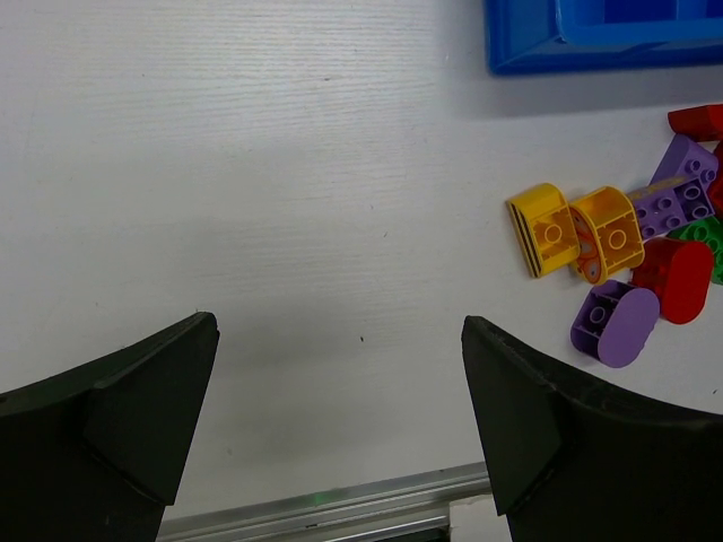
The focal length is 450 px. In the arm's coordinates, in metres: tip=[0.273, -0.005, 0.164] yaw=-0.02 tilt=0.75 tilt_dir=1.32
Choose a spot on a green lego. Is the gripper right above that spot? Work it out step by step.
Green lego: at (706, 230)
Going straight down, the gripper lands at: (298, 264)
Error right in the picture ≈ 0.316 m
Error up in the picture ≈ 0.020 m
Picture right, in the arm's axes = (cos(yaw), sin(yaw)) = (cos(-0.02), sin(-0.02)) = (1.000, -0.020)
Picture up, in the arm's axes = (-sin(yaw), cos(yaw)) = (0.020, 1.000)
Move = error right × picture right + error up × picture up = 0.316 × (1.000, -0.020) + 0.020 × (0.020, 1.000) = (0.316, 0.014) m
Goal = tip + move = (0.273, -0.005) + (0.316, 0.014) = (0.589, 0.009) m
Distance to move = √(0.316² + 0.014²) = 0.316 m
Lined up (within 0.02 m)? 0.316 ≥ 0.02, so no
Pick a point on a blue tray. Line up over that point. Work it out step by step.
Blue tray: at (536, 36)
Going straight down, the gripper lands at: (298, 264)
Error right in the picture ≈ 0.131 m
Error up in the picture ≈ 0.135 m
Picture right, in the arm's axes = (cos(yaw), sin(yaw)) = (cos(-0.02), sin(-0.02)) = (1.000, -0.020)
Picture up, in the arm's axes = (-sin(yaw), cos(yaw)) = (0.020, 1.000)
Move = error right × picture right + error up × picture up = 0.131 × (1.000, -0.020) + 0.135 × (0.020, 1.000) = (0.134, 0.132) m
Goal = tip + move = (0.273, -0.005) + (0.134, 0.132) = (0.407, 0.127) m
Distance to move = √(0.134² + 0.132²) = 0.188 m
Already lined up (within 0.02 m)? 0.188 ≥ 0.02, so no
